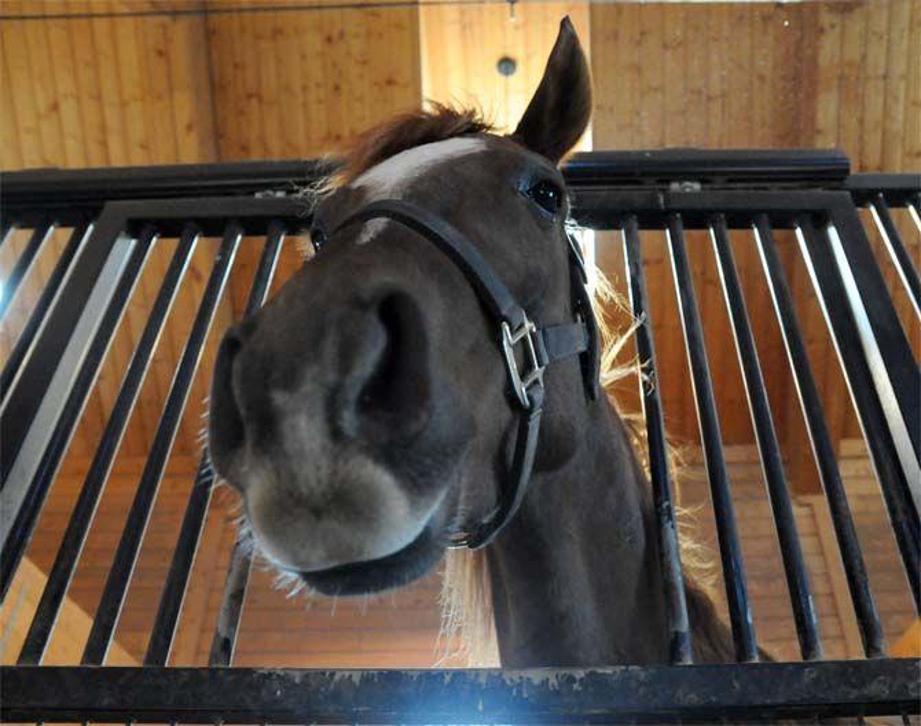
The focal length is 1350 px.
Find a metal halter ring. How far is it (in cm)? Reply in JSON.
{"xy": [529, 359], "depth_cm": 98.7}
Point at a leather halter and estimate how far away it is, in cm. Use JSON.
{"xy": [513, 343], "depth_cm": 96.0}
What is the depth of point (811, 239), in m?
1.341
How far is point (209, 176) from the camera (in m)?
1.420
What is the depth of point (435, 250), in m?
0.934
